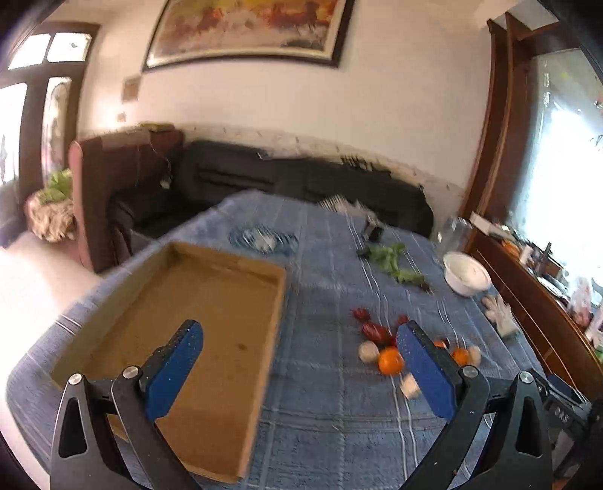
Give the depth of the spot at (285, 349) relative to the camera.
0.268 m, roughly.
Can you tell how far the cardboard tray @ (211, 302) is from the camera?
0.301 m from the camera.
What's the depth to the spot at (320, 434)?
0.176 m or so.
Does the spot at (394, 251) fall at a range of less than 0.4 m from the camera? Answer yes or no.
no
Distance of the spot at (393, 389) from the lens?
I'd estimate 0.234 m.
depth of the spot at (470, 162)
Approximately 1.325 m.
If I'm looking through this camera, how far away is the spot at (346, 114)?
1.384 m.
